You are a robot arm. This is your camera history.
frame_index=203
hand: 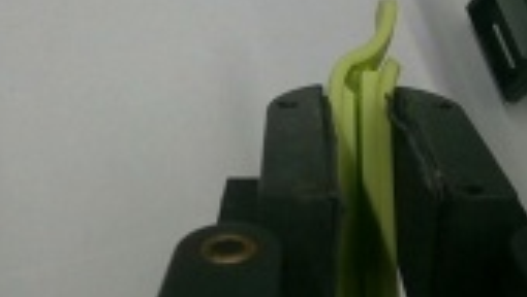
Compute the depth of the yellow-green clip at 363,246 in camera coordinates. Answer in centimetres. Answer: about 8.7 centimetres
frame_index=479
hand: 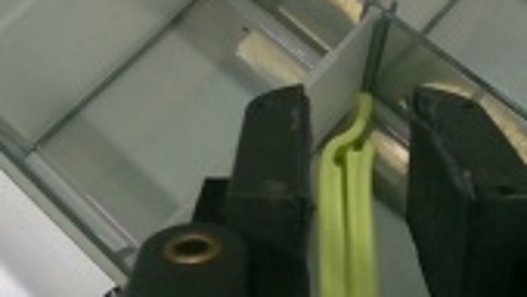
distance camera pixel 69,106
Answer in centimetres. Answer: about 15.8 centimetres
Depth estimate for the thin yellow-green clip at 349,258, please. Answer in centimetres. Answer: about 13.6 centimetres
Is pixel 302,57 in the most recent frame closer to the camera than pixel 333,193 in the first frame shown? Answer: no
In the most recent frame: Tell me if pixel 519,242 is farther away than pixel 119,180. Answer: no
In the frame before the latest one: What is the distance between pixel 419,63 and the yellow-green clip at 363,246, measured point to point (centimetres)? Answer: about 8.6 centimetres
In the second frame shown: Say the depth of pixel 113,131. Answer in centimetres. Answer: about 15.8 centimetres
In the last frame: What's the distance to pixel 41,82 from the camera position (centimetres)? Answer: about 14.2 centimetres
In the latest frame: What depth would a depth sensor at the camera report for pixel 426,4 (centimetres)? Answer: about 14.6 centimetres
